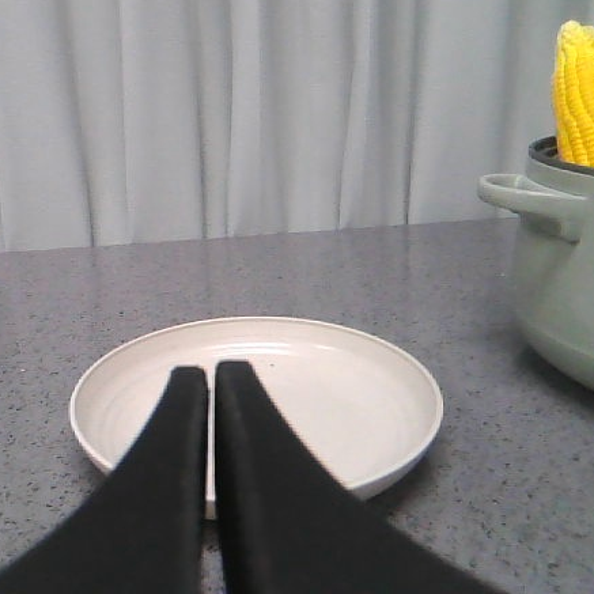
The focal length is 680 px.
Would the test x > width / 2 evaluate to true for the pot at 583,275?
(A) yes (B) no
Answer: (A)
Pushing the pot at 583,275 leftward: does that bring it nearer the image centre?
(A) yes (B) no
Answer: (A)
